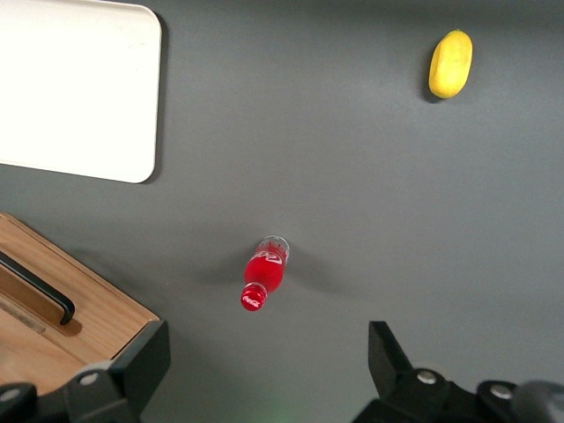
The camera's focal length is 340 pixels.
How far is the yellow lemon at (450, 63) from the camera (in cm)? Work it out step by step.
Real span ~ 4.9 cm
Opposite edges: (432, 60), (468, 67)
Apparent span = sqrt((468 - 432)**2 + (67 - 60)**2) = 37 px
Distance from the camera = focal length * real span / apparent span = 340 * 4.9 / 37 = 45.0 cm
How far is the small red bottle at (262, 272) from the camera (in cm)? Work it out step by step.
Real span ~ 5.0 cm
Opposite edges: (247, 263), (279, 282)
Apparent span = sqrt((279 - 247)**2 + (282 - 263)**2) = 37 px
Distance from the camera = focal length * real span / apparent span = 340 * 5.0 / 37 = 45.9 cm
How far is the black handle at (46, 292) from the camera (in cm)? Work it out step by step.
Real span ~ 12.4 cm
Opposite edges: (11, 258), (71, 317)
Apparent span = sqrt((71 - 11)**2 + (317 - 258)**2) = 84 px
Distance from the camera = focal length * real span / apparent span = 340 * 12.4 / 84 = 50.2 cm
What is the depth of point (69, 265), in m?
0.590
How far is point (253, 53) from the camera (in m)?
0.515
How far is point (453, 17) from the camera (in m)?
0.485
